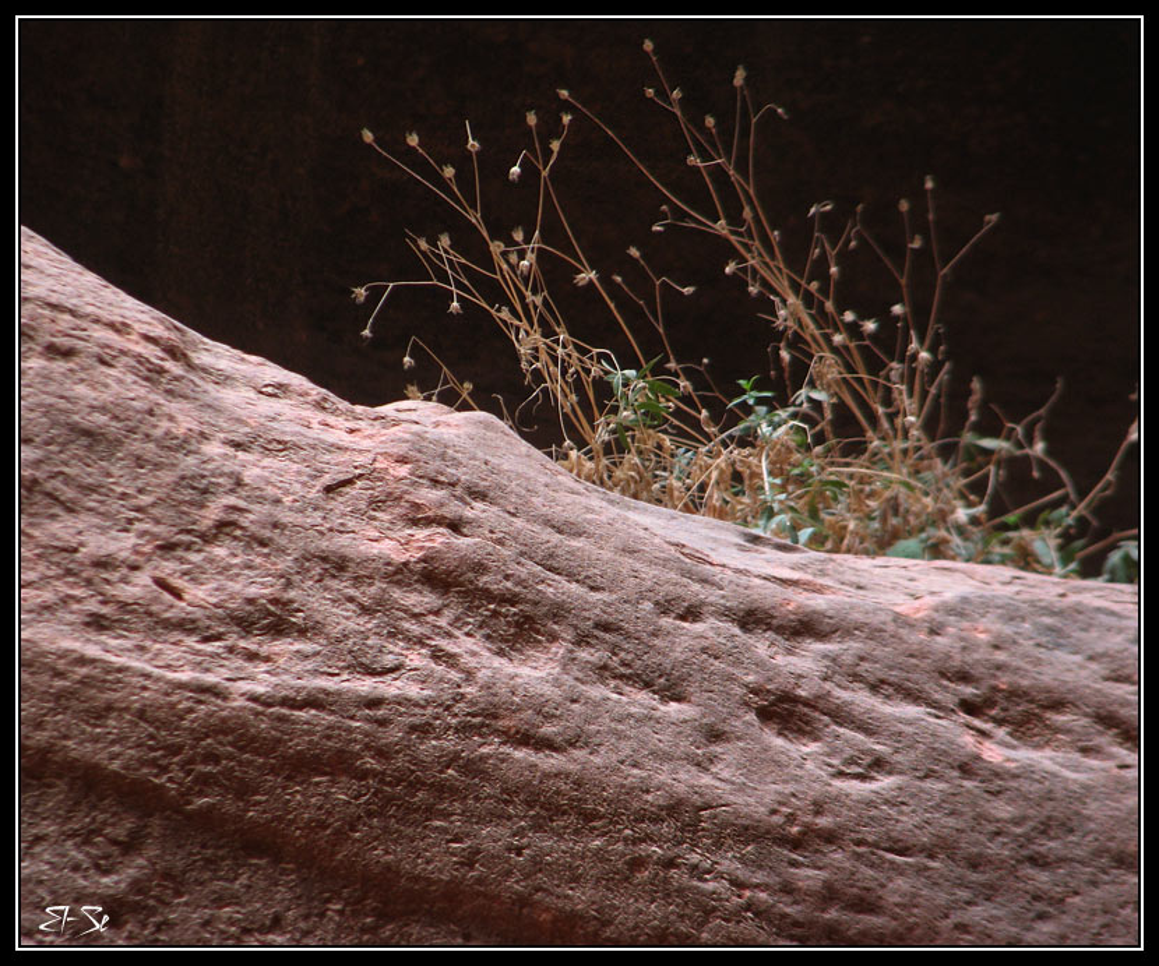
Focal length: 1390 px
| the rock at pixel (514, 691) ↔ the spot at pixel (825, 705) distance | 0.41m. |
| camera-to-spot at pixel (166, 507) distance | 1.54m. |
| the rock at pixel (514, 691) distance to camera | 1.58m. |
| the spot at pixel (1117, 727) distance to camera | 1.81m. |
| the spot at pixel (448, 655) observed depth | 1.58m. |
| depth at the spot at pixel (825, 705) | 1.73m. |
